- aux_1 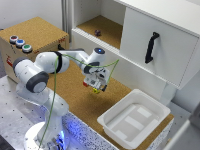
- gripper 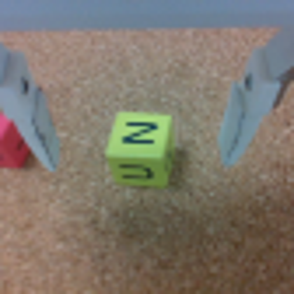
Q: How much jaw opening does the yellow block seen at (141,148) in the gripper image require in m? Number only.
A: 0.038
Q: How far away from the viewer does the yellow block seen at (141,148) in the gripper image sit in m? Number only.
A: 0.209
